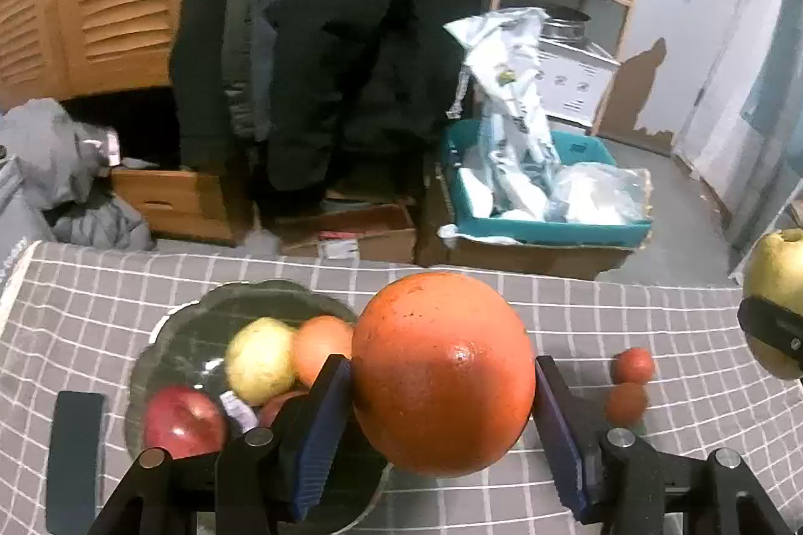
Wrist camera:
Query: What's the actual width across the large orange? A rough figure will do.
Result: Somewhere near 5 cm.
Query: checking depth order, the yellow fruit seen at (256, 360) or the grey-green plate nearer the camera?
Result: The yellow fruit, it seems.
